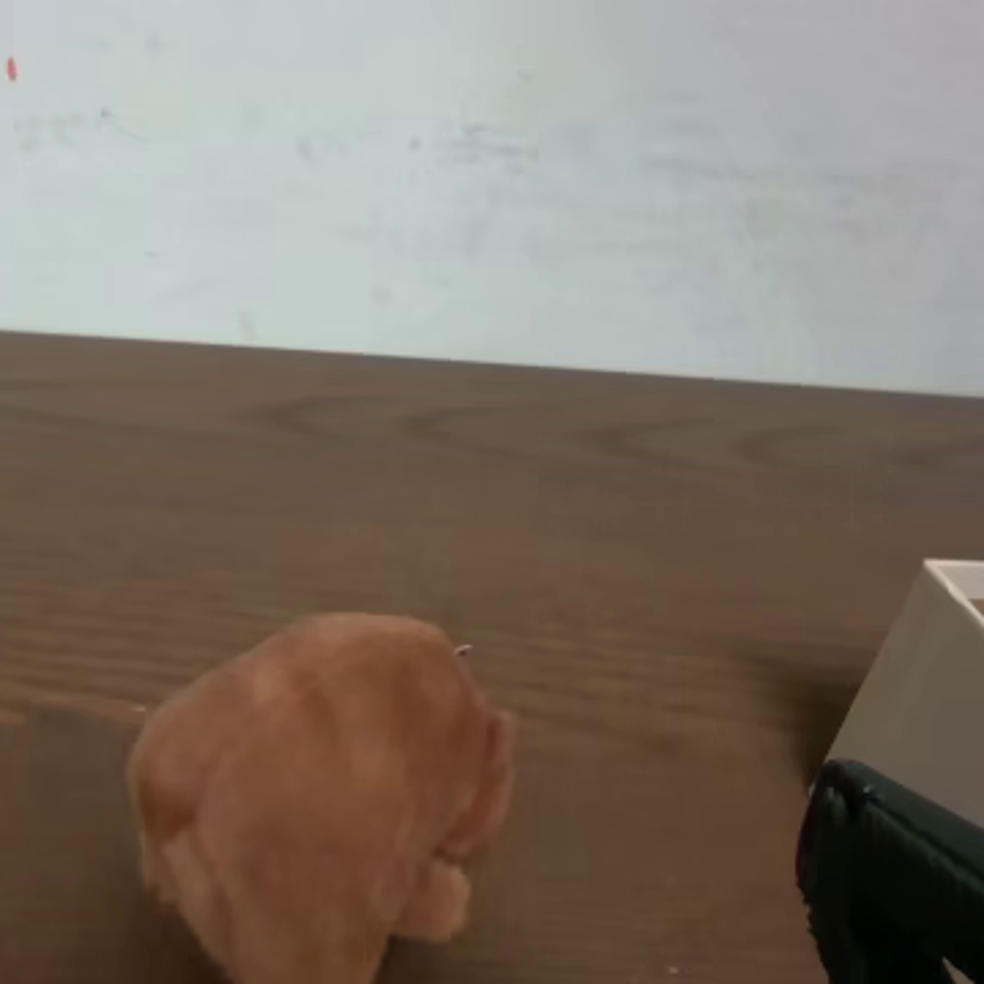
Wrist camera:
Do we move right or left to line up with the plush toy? left
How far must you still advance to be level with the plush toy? 92mm
